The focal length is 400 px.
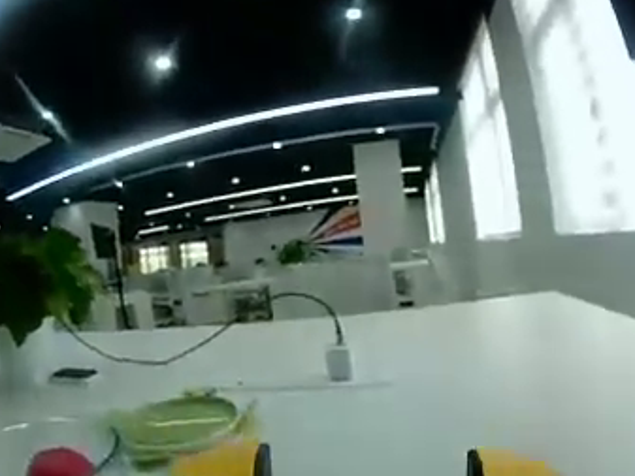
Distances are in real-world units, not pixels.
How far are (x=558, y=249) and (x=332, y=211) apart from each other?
12.624 ft

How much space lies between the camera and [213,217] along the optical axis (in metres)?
5.567

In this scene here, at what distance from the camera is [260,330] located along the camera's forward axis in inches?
42.25

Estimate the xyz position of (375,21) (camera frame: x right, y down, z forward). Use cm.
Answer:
(43.1, -188.6, 307.6)

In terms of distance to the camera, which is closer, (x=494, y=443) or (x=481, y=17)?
(x=494, y=443)

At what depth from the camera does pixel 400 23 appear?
3.101m

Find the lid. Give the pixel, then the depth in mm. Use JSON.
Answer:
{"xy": [176, 422], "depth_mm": 437}

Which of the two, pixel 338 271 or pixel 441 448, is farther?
pixel 338 271

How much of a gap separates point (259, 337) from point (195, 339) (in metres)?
0.212

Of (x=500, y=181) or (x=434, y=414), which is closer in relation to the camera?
(x=434, y=414)

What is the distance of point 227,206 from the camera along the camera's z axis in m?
5.623

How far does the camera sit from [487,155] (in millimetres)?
3421

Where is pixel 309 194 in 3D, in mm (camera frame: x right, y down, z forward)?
(-111, -605, 5578)

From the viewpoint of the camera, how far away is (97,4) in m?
2.341

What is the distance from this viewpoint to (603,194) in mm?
1340

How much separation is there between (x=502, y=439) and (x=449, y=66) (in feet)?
13.638

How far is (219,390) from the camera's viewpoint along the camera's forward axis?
56.2 cm

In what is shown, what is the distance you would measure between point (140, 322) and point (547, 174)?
15.328 feet
